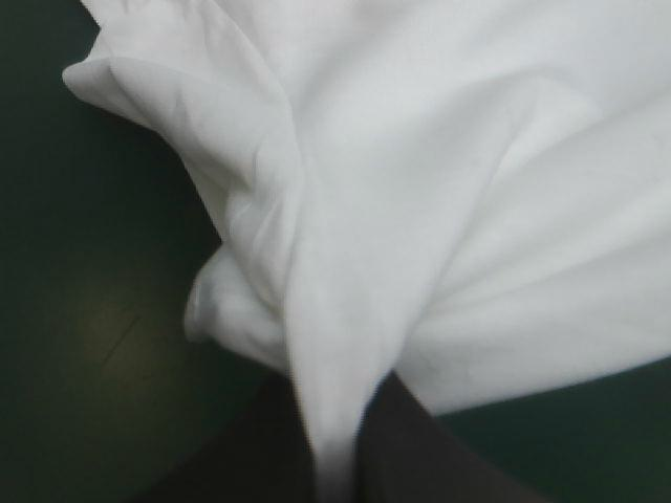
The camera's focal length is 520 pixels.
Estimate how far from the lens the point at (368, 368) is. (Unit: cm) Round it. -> 9cm.
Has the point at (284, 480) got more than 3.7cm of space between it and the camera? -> Yep.
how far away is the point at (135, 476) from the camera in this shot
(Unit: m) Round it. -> 0.24m.
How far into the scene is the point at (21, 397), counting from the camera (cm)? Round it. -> 24cm.
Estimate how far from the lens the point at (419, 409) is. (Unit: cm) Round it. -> 8cm.
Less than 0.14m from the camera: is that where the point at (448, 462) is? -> Yep.
